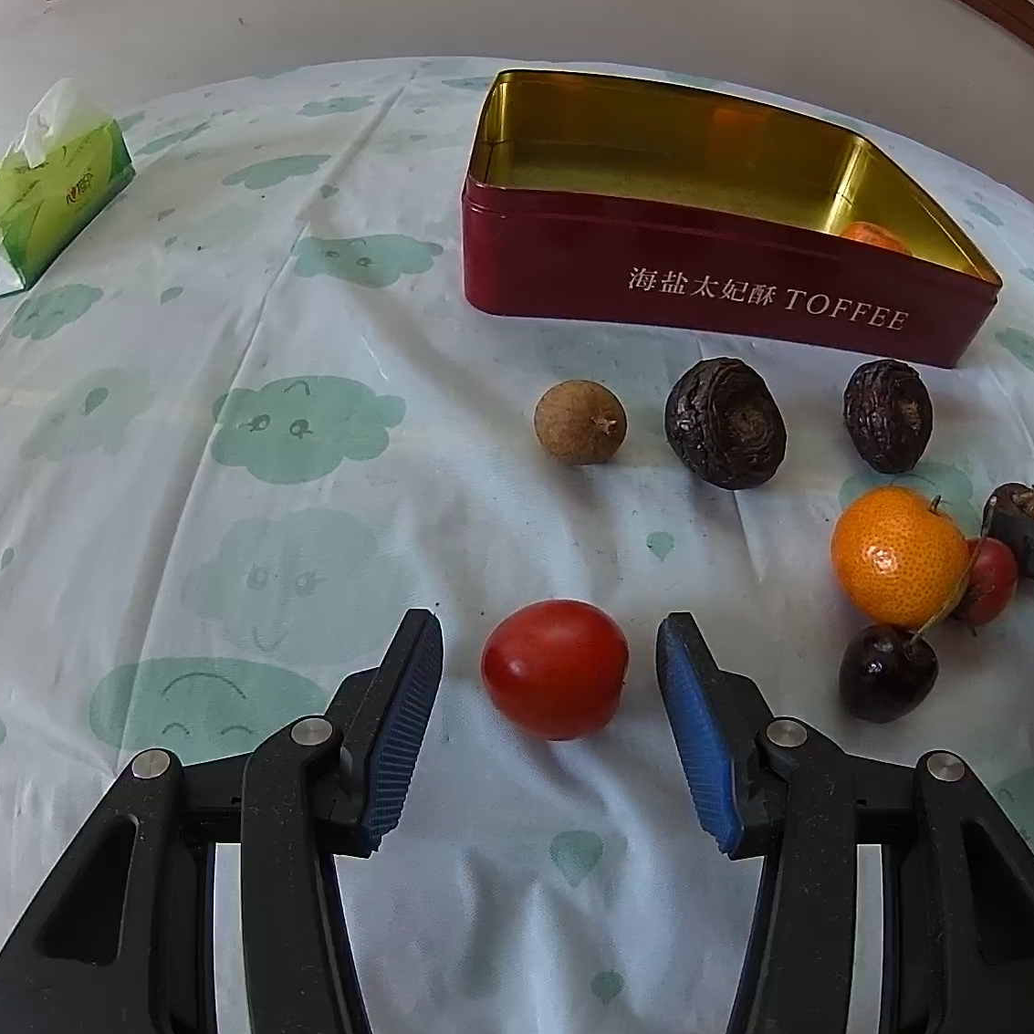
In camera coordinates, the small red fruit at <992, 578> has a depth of 12.6 centimetres.
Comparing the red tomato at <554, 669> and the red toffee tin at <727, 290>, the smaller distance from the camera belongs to the red tomato.
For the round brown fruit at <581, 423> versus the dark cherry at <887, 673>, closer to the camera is the dark cherry.
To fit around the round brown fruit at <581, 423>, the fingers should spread 2.5 centimetres.
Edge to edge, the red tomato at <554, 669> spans 3.0 centimetres.
